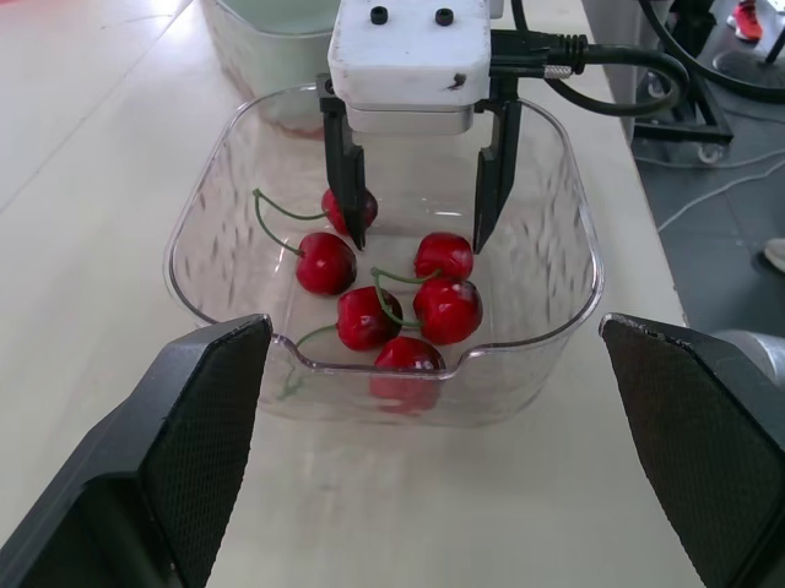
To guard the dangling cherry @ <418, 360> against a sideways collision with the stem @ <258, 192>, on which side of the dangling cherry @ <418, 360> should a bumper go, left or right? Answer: Left
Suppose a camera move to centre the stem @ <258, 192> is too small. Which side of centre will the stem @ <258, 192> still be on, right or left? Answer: Left
